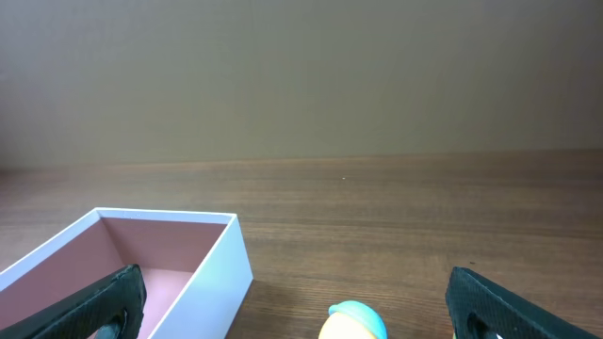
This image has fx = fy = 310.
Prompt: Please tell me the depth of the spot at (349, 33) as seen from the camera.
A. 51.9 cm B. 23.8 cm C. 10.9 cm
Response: A. 51.9 cm

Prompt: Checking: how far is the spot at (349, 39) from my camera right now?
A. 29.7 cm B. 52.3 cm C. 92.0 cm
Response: B. 52.3 cm

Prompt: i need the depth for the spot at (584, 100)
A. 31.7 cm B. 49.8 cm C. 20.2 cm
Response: B. 49.8 cm

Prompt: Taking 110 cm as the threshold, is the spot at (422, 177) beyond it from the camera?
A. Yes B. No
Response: B. No

